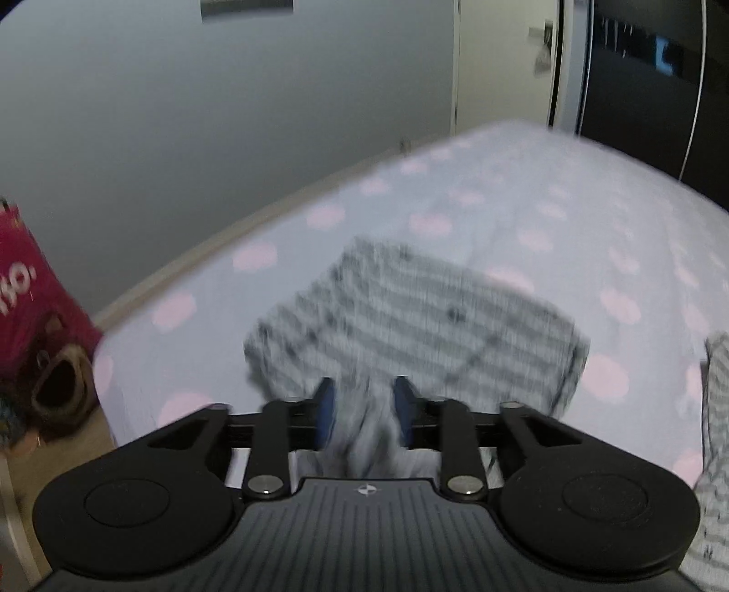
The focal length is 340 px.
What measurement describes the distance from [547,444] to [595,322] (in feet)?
1.289

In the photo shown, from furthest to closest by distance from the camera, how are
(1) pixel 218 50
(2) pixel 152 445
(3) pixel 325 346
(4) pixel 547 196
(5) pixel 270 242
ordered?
(1) pixel 218 50 → (4) pixel 547 196 → (5) pixel 270 242 → (3) pixel 325 346 → (2) pixel 152 445

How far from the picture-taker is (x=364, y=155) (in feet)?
5.842

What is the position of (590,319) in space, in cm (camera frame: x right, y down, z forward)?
(29.8, 2.2, 37.9)

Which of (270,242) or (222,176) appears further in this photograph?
(222,176)

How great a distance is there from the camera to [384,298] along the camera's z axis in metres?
0.322

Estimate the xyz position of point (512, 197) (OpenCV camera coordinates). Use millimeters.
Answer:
(303, -217, 632)

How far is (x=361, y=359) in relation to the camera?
290 millimetres

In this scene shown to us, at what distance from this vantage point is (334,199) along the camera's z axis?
0.627 m

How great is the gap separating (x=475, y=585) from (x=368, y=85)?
1.907 meters

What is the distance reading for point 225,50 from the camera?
2.988ft

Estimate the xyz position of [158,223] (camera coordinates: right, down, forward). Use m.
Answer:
(-0.789, -0.302, 1.100)

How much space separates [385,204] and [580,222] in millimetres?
395

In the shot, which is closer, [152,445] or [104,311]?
[152,445]

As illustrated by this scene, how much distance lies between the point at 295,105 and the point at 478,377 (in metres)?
1.438

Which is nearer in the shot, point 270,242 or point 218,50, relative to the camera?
point 270,242

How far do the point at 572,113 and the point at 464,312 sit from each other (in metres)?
2.237

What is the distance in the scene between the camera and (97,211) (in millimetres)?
878

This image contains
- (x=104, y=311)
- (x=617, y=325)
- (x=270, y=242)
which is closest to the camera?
(x=617, y=325)

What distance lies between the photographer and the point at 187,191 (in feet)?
3.708

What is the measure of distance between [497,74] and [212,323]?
2325mm

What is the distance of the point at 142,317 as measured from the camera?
16.02 inches

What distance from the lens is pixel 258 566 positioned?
0.039 metres
